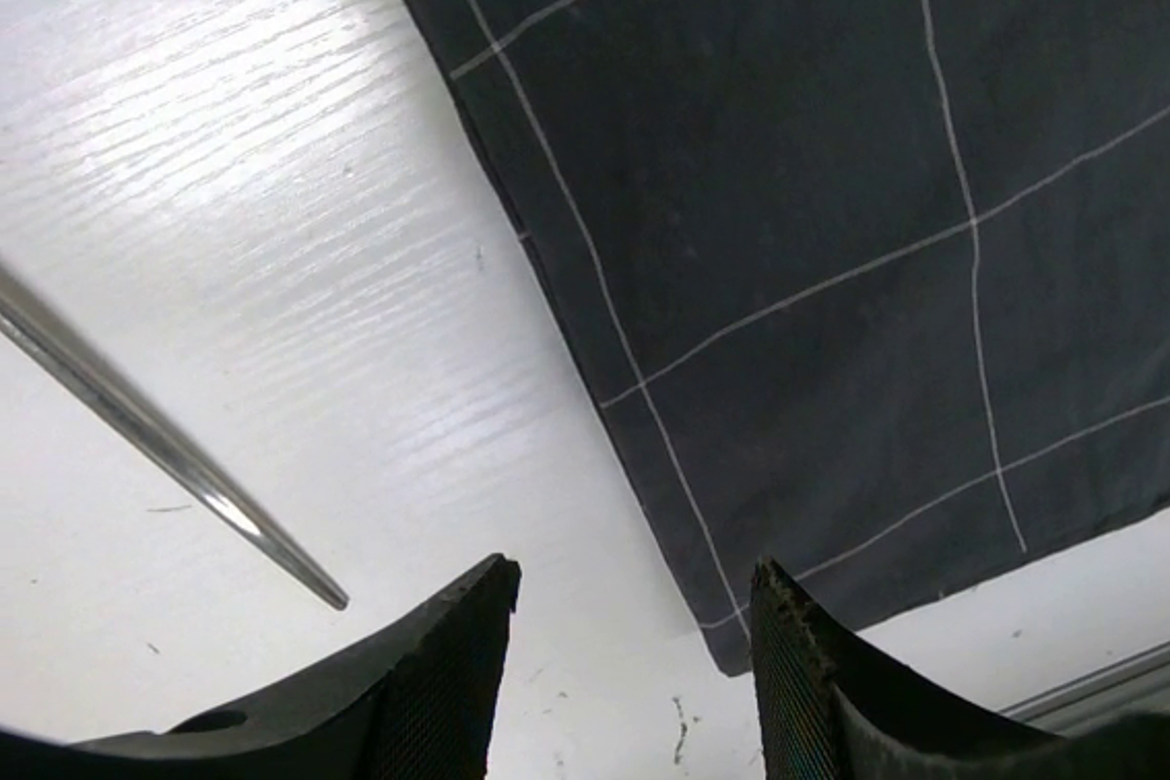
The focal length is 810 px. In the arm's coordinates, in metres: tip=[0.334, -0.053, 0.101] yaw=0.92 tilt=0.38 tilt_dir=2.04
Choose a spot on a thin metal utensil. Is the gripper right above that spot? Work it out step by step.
Thin metal utensil: pixel (27, 320)
Spot straight below the gripper: (587, 386)
Gap right in the picture ~ -0.135 m
Gap up in the picture ~ 0.023 m
Picture right, in the arm's axes = (cos(yaw), sin(yaw)) = (cos(0.92), sin(0.92)) = (0.606, 0.796)
Picture up, in the arm's axes = (-sin(yaw), cos(yaw)) = (-0.796, 0.606)
Move = gap right * picture right + gap up * picture up = -0.135 * (0.606, 0.796) + 0.023 * (-0.796, 0.606) = (-0.100, -0.094) m
Goal = tip + move = (0.334, -0.053) + (-0.100, -0.094) = (0.234, -0.147) m
Distance to move = sqrt((-0.100)**2 + (-0.094)**2) = 0.137 m
Lined up (within 0.02 m)? 0.137 >= 0.02, so no
